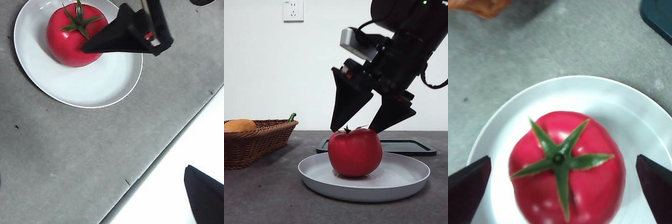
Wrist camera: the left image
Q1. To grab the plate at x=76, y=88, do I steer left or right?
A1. Pretty sure it's left.

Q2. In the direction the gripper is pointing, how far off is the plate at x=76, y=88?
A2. Around 10.1 inches to go.

